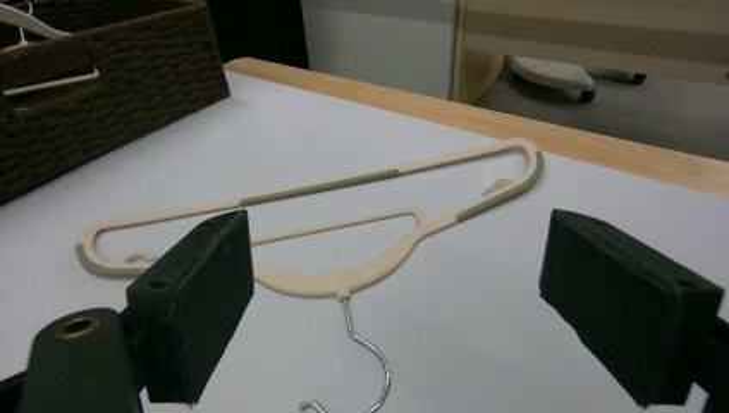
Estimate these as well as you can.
Input: what depth is the wooden strip seen at x=600, y=147 at
Output: Roughly 39.6 centimeters
Input: How much distance separates the camera from the spot at pixel x=456, y=320?
Output: Roughly 23.4 centimeters
Input: Would you say the spot at pixel x=336, y=253 lies more than 15 centimeters from where the camera is? Return a boolean.
Output: True
Input: How much distance separates the camera from the spot at pixel x=542, y=369?
Output: Roughly 20.7 centimeters
Input: Estimate the camera's range to the spot at pixel x=473, y=255.
Output: Roughly 27.2 centimeters
Input: For this image, determine the depth of the spot at pixel x=514, y=265.
Output: Roughly 26.2 centimeters
